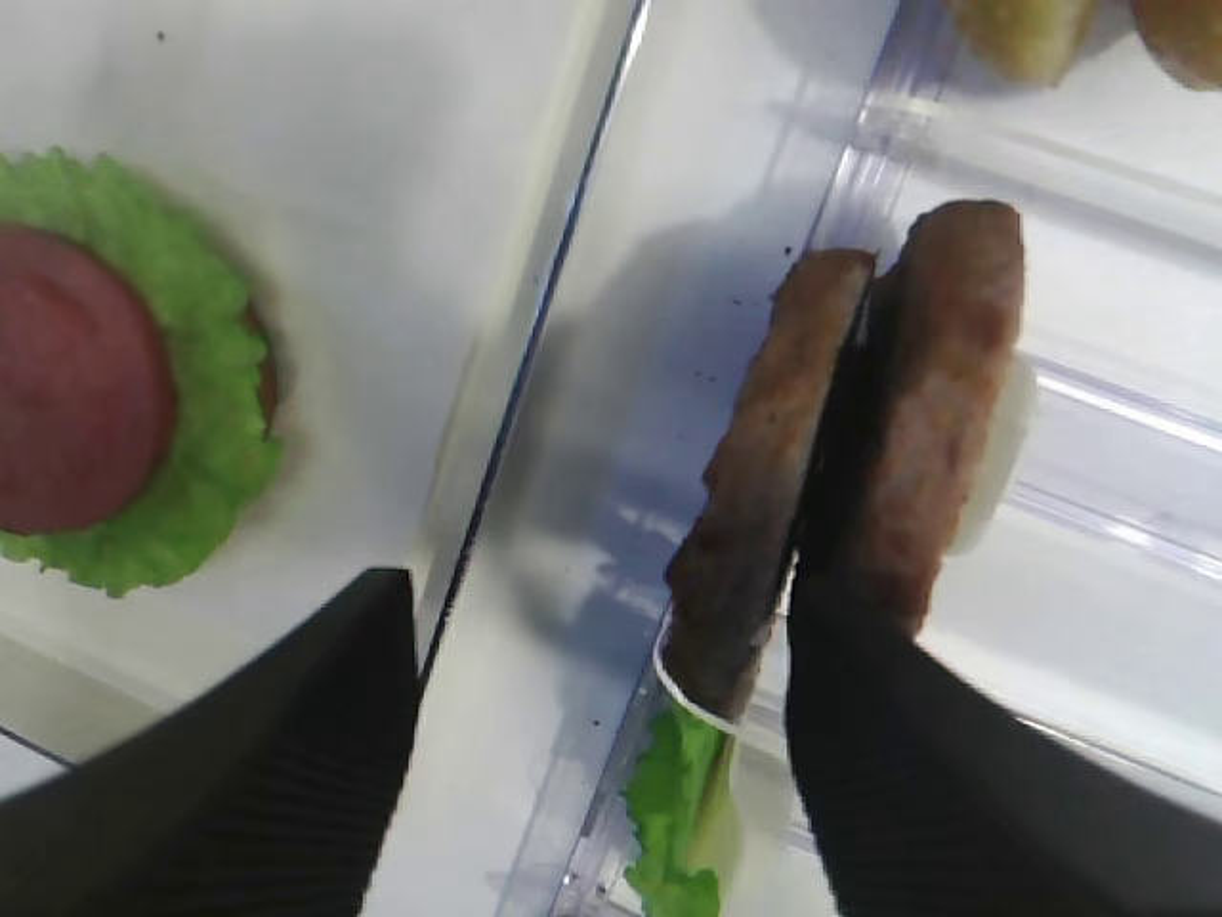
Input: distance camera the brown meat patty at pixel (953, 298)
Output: 0.136m
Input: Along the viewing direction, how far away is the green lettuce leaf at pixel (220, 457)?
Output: 0.242m
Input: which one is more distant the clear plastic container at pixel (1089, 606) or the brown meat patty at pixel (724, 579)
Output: the clear plastic container
